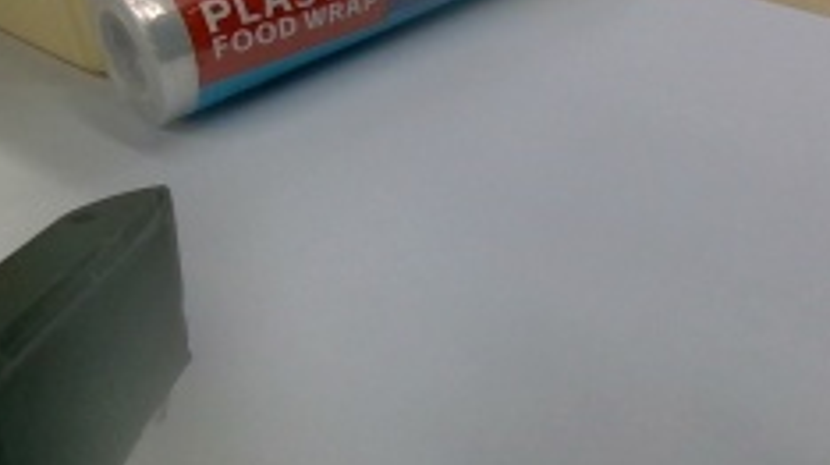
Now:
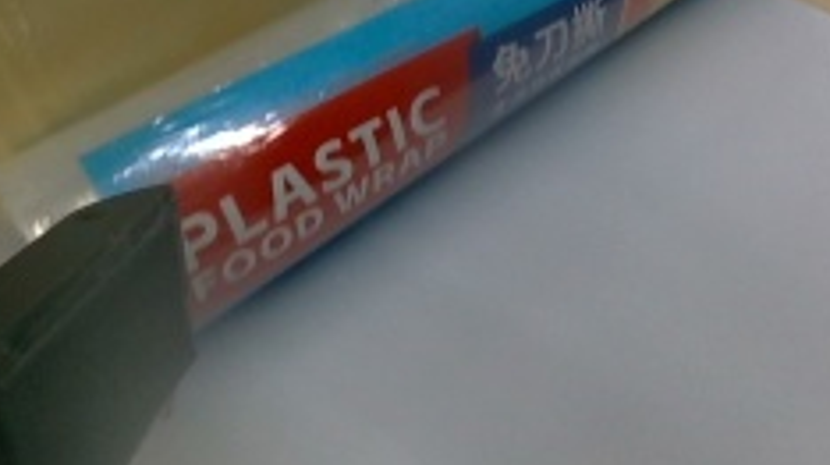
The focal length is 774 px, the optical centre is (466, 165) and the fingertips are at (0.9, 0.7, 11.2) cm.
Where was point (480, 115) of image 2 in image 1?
out of view
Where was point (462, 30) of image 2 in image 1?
out of view
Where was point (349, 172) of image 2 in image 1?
out of view
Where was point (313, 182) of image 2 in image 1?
out of view
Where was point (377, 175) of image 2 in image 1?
[331, 9]
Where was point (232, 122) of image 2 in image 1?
out of view
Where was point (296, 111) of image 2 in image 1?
out of view
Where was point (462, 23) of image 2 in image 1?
out of view
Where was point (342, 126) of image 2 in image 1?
out of view
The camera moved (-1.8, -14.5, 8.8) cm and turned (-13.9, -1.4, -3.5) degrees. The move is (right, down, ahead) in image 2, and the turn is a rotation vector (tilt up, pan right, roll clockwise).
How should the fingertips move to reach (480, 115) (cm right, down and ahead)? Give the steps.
Match in image 1: out of view, so can't triangulate
Estimated depth ≈ 22.7 cm
Right of the camera = (x - centre x) · depth / focal length = (480 - 466) · 22.7 / 774 = 0.4 cm
Down from the camera = (y - centre y) · depth / focal length = (115 - 165) · 22.7 / 774 = -1.5 cm
From the fingertips = (right, down, depth) - fingertips = (0.4, -1.5, 22.7) - (0.9, 0.7, 11.2) = (-0.5, -2.2, 11.5) cm
Between the fingers? no
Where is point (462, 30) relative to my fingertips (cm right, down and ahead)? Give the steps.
Match in image 1: out of view, so can't triangulate
Estimated depth ≈ 21.5 cm
Right of the camera = (x - centre x) · depth / focal length = (462 - 466) · 21.5 / 774 = -0.1 cm
Down from the camera = (y - centre y) · depth / focal length = (30 - 165) · 21.5 / 774 = -3.8 cm
From the fingertips = (right, down, depth) - fingertips = (-0.1, -3.8, 21.5) - (0.9, 0.7, 11.2) = (-1.0, -4.5, 10.3) cm
Between the fingers? no
